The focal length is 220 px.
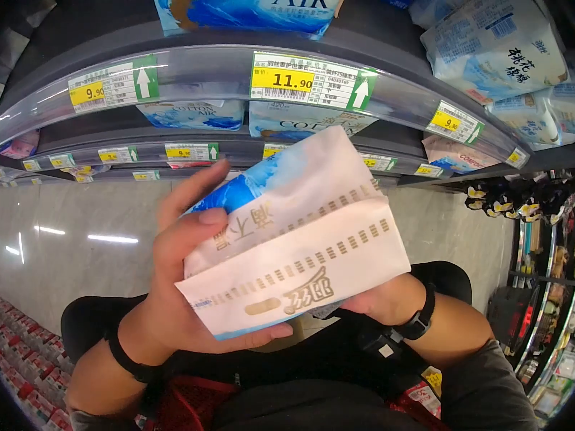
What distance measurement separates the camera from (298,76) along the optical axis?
13.4 centimetres

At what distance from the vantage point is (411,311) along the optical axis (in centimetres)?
20.6

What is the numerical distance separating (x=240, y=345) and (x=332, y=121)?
254 millimetres

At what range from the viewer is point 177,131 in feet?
0.982

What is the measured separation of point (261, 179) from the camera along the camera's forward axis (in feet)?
0.353

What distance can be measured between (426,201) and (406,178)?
0.303m

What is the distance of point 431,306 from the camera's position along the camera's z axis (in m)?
0.209

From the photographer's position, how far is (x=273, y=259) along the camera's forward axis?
96 mm

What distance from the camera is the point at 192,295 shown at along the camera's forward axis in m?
0.111

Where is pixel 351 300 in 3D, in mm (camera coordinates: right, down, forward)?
(67, 90, 215)

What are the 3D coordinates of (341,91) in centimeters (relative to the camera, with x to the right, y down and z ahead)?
(4.1, -9.4, 14.5)

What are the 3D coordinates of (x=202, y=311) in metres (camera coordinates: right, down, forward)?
(-0.049, 0.056, 0.112)

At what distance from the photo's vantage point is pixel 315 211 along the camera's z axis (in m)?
0.093

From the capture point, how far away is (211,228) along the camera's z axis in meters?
0.103
